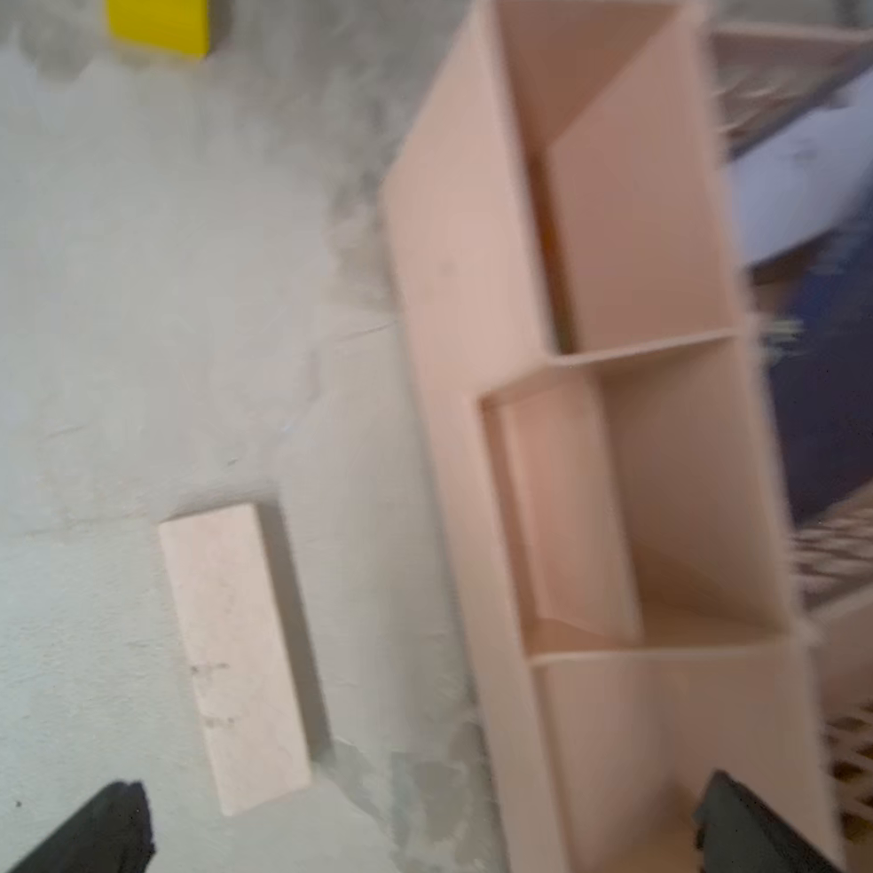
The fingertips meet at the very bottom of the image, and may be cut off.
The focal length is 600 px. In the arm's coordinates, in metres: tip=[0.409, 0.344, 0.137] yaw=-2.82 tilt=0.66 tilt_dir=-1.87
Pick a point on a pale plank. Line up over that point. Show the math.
Pale plank: at (238, 670)
Spot straight below the gripper: (288, 675)
Gap right in the picture ≈ -0.016 m
Gap up in the picture ≈ 0.003 m
Picture right, in the arm's axes = (cos(yaw), sin(yaw)) = (cos(-2.82), sin(-2.82)) = (-0.949, -0.316)
Picture up, in the arm's axes = (-sin(yaw), cos(yaw)) = (0.316, -0.949)
Move = gap right · picture right + gap up · picture up = -0.016 · (-0.949, -0.316) + 0.003 · (0.316, -0.949) = (0.016, 0.002) m
Goal = tip + move = (0.409, 0.344) + (0.016, 0.002) = (0.425, 0.346) m
Length of the move = √(0.016² + 0.002²) = 0.016 m
Lined up already (within 0.02 m)? 0.016 < 0.02, so yes
